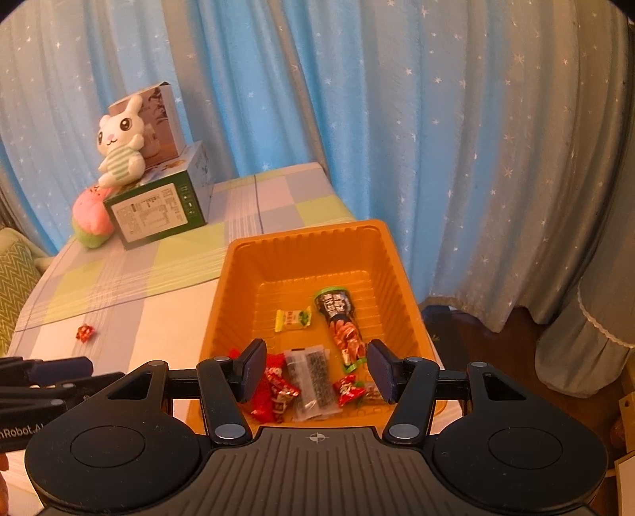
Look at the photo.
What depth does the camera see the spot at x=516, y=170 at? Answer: Around 729 mm
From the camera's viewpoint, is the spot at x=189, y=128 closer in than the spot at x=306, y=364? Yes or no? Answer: No
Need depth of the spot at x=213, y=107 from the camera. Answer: Around 657 mm
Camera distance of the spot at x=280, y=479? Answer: Around 43 mm
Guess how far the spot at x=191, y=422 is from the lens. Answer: Around 203 mm
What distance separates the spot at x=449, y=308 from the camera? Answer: Around 1259 mm
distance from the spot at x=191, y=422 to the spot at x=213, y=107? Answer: Around 735 mm
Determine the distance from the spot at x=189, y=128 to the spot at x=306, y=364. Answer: Around 727 mm
